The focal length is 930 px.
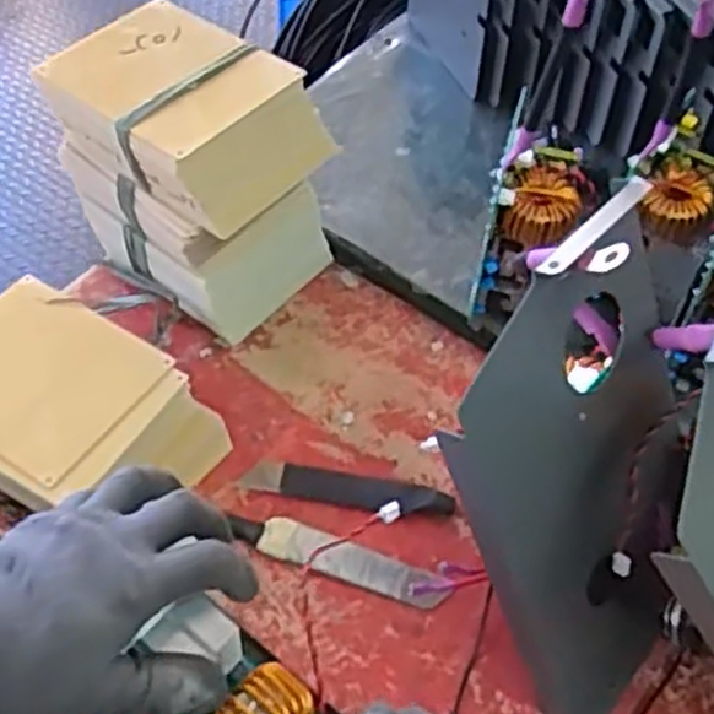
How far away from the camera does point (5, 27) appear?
259.8 centimetres

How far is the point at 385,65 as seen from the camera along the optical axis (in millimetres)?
967

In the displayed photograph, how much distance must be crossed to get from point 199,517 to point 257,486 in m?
0.21

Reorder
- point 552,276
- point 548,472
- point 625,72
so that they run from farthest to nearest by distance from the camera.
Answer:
point 625,72
point 548,472
point 552,276

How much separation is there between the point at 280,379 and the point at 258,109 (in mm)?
209

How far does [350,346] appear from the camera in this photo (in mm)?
743

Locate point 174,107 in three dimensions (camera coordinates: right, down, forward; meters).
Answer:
(-0.124, -0.170, 0.615)

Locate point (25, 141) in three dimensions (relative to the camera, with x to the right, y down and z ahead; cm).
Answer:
(-78.6, -51.1, 214.4)

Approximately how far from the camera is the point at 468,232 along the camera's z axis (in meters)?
0.80

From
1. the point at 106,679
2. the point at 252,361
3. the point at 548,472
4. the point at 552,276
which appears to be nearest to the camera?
the point at 106,679

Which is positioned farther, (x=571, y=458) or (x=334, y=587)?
(x=334, y=587)

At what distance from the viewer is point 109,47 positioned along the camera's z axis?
0.65 meters

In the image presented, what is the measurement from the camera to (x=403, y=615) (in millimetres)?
612

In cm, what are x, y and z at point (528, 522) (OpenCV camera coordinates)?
(8.7, 8.2, 48.5)

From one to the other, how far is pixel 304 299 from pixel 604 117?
0.34 meters

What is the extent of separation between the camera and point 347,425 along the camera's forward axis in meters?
0.70

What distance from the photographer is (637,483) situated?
54.9 cm

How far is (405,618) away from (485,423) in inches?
8.63

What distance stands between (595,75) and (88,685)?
67.3cm

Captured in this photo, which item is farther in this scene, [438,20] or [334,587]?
[438,20]

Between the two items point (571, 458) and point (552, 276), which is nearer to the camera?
point (552, 276)

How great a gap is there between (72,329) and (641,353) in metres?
0.40

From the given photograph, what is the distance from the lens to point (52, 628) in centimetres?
38.6
